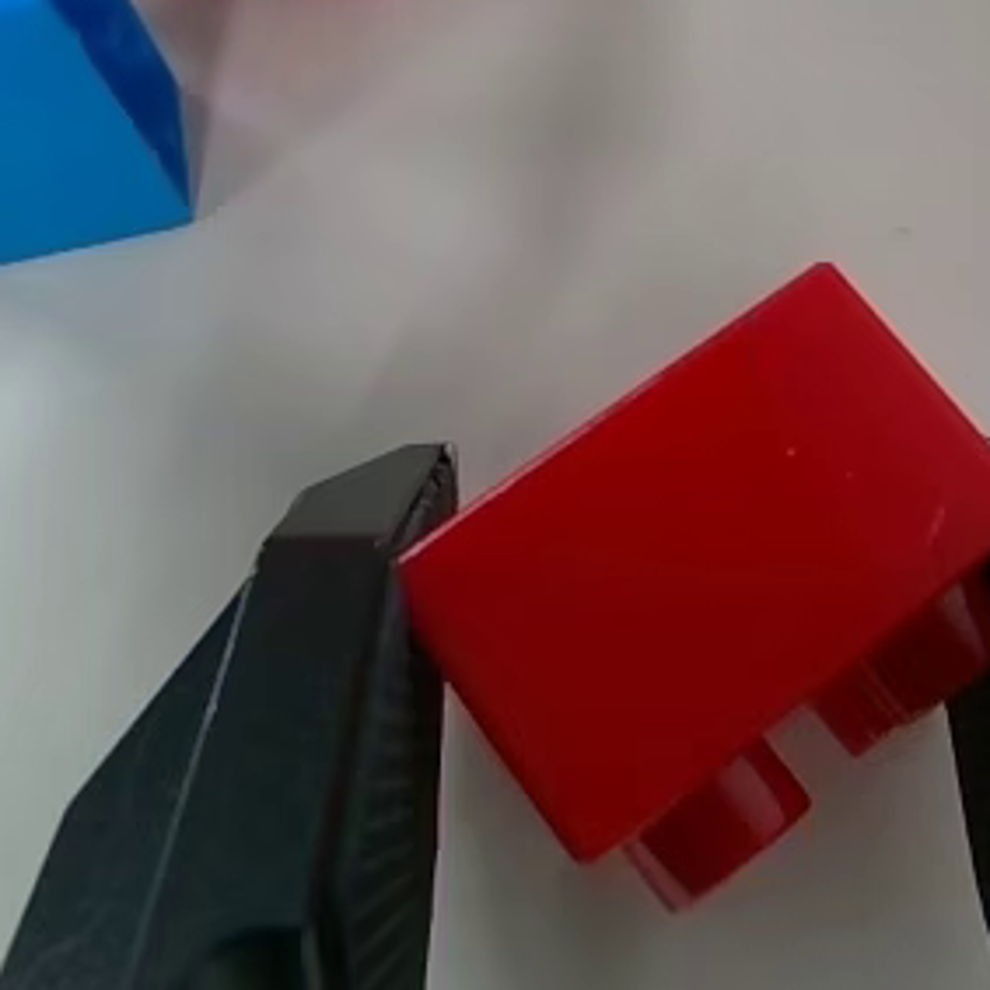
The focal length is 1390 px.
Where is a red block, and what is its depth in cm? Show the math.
Location: (722, 529)
Edges: (504, 763), (966, 416)
Size in the image = √((966 - 504)² + (763 - 416)²) = 578 px
True size ≈ 3.2 cm
Depth = focal length · true size / size in the image = 1390 · 3.2 / 578 = 7.7 cm
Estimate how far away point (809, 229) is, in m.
0.12
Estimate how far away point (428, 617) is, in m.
0.07
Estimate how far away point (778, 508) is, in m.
0.08
